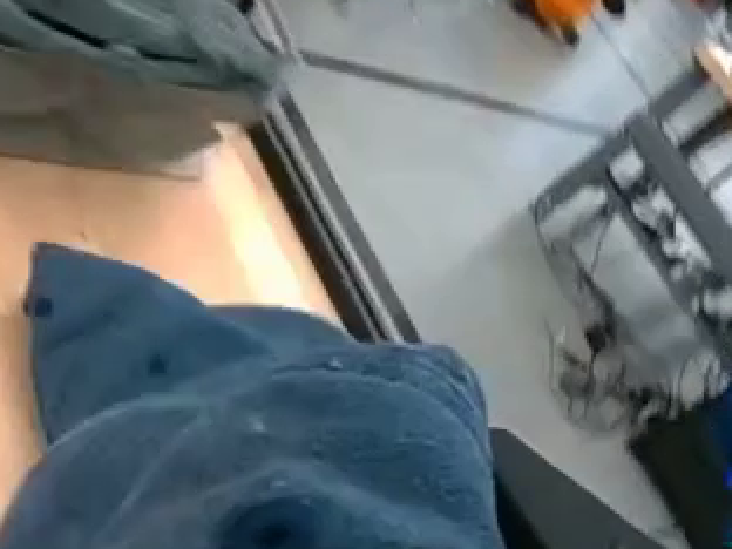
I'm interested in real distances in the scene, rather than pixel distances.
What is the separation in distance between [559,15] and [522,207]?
177.7cm

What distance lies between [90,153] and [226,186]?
0.11 m

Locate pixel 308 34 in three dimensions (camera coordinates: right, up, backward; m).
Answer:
(-0.190, 0.802, -2.600)

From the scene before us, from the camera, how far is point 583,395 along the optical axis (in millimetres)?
2363

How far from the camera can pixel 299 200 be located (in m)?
0.57

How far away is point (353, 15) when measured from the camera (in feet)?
9.46

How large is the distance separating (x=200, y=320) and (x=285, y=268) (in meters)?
0.17

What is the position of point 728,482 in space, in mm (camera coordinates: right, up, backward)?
(1121, -641, -2247)

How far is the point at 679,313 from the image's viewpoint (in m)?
2.91

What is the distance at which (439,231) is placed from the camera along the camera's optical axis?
7.874 feet

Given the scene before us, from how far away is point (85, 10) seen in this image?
1.222 feet

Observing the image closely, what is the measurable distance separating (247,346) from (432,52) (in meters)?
2.94

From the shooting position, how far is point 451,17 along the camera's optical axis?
3507mm

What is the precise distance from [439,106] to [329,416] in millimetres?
2927

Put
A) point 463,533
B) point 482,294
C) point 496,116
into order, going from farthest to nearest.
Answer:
point 496,116
point 482,294
point 463,533

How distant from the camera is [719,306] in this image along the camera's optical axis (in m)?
2.66

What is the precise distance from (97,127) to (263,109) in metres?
0.10

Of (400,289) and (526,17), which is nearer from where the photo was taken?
(400,289)

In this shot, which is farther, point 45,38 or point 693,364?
point 693,364

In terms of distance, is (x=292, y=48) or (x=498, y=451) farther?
(x=292, y=48)

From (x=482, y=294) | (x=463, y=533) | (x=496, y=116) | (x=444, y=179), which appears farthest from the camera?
(x=496, y=116)

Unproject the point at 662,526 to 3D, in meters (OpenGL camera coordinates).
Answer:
(0.907, -0.770, -2.219)

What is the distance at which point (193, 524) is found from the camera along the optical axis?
7.0 cm
